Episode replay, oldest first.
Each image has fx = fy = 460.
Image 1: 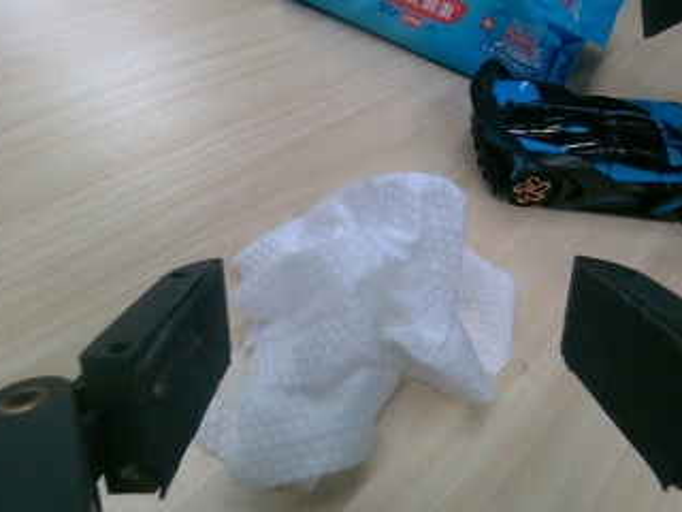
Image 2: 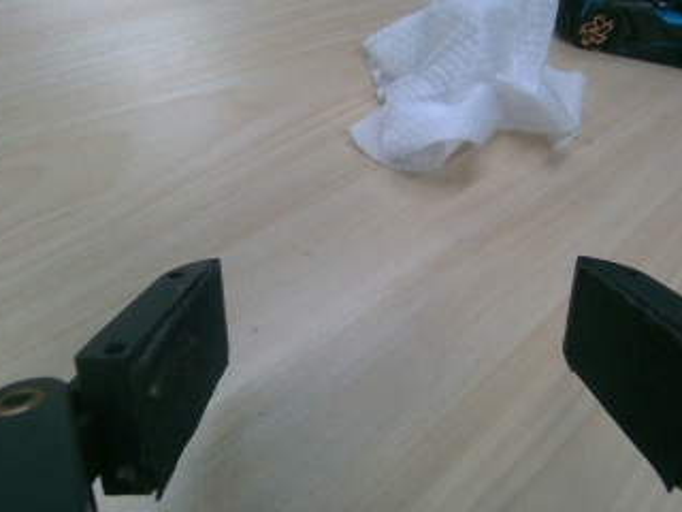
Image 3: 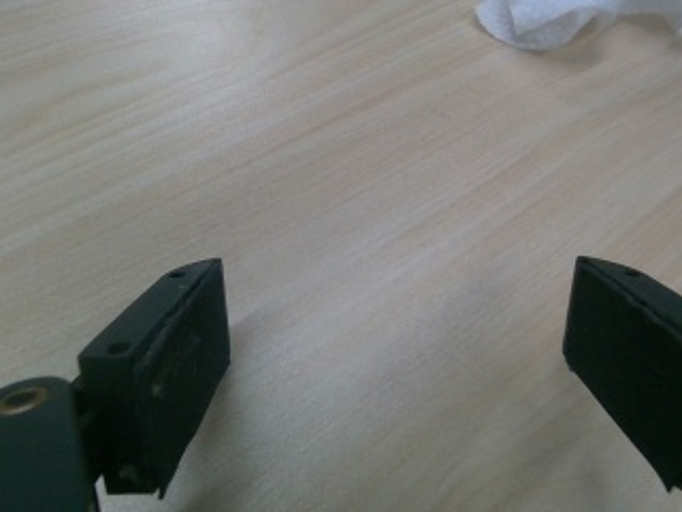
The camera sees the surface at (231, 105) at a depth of 6 inches.
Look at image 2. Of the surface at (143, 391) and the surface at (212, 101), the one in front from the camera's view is the surface at (143, 391).
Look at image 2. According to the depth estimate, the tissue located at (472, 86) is 7 inches from the camera.
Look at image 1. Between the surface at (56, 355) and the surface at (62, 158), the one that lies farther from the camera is the surface at (62, 158).
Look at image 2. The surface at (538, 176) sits 8 inches from the camera.
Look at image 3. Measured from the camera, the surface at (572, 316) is 4 inches away.
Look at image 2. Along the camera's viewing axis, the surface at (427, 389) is 5 inches out.
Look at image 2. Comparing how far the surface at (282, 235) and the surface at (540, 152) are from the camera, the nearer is the surface at (282, 235).
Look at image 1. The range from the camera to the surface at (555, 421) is 6 inches.
